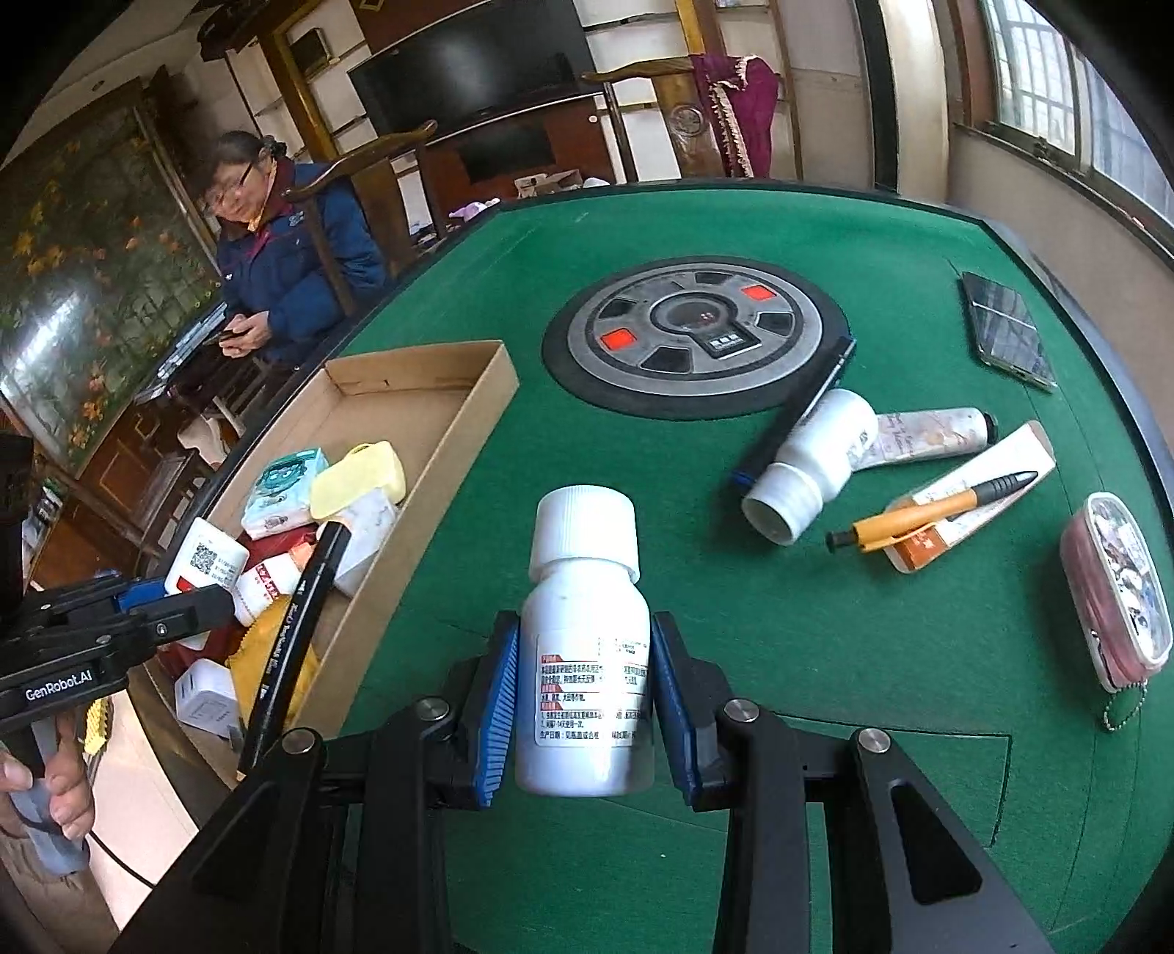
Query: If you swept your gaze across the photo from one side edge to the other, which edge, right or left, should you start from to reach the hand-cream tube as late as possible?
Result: left
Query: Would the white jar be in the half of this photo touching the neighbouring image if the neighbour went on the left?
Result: no
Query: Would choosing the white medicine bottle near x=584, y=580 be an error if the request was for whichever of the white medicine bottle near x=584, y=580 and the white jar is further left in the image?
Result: no
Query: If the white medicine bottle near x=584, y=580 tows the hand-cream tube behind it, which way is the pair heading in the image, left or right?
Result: left
